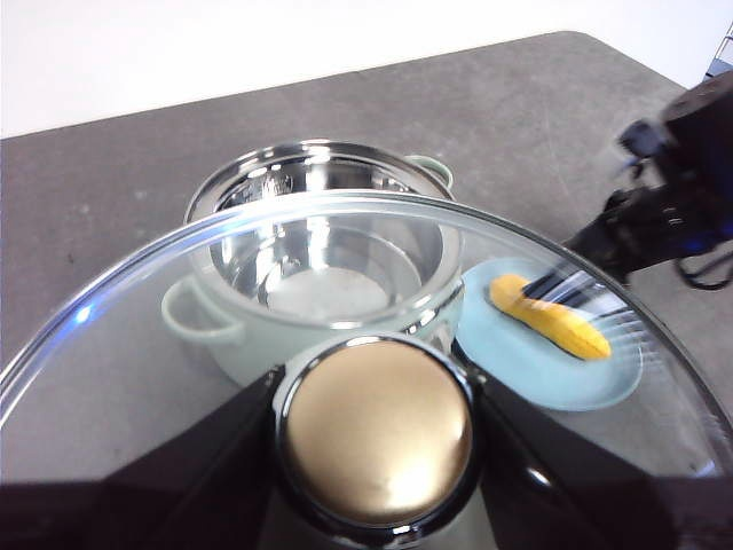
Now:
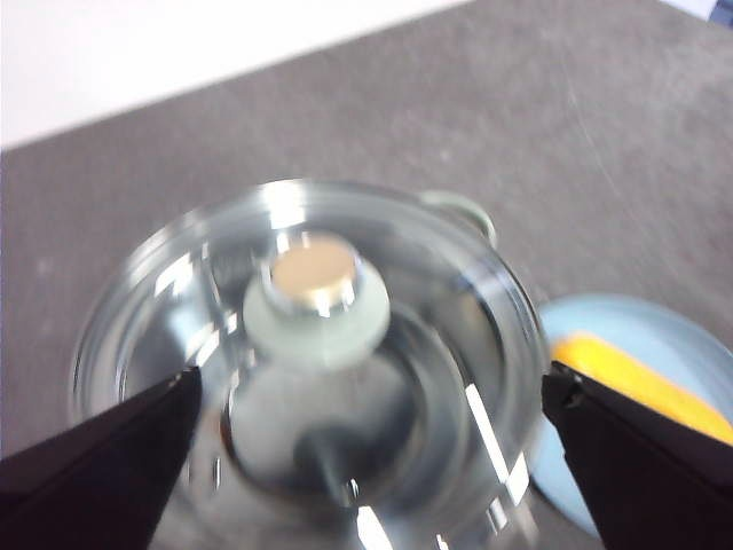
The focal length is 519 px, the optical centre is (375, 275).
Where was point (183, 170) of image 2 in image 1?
[244, 144]
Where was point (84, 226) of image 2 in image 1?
[170, 173]
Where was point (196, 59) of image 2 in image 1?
[261, 68]
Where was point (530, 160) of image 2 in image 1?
[505, 164]
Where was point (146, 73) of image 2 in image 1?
[223, 75]
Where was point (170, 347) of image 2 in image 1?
hidden
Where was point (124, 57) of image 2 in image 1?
[210, 61]
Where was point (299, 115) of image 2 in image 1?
[334, 116]
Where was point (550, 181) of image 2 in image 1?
[517, 179]
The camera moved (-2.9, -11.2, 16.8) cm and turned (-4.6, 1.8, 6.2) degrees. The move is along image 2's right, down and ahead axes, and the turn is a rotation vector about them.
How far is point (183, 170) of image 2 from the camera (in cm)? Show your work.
Match in image 1: (244, 144)
Lens distortion: small
Without the rotation = (244, 144) rotated by (4.6, -1.8, -6.2) degrees = (207, 114)
Parallax in y = 114 - 170 = -56 px
Pixels from centre = 114 - 275 = -161 px
Depth = (focal length * move down - pixels from centre * move ahead) / parallax = (519 * (-11.2) - (-161) * 16.8) / (-56) = (-5812.8 - (-2704.8)) / (-56) = -3108 / (-56) = 55.5 cm
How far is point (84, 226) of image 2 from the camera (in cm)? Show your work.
Match in image 1: (170, 173)
Lens distortion: small
Without the rotation = (170, 173) rotated by (4.6, -1.8, -6.2) degrees = (135, 152)
Parallax in y = 152 - 226 = -74 px
Pixels from centre = 152 - 275 = -123 px
Depth = (focal length * move down - pixels from centre * move ahead) / parallax = (519 * (-11.2) - (-123) * 16.8) / (-74) = (-5812.8 - (-2066.4)) / (-74) = -3746.4 / (-74) = 50.6 cm
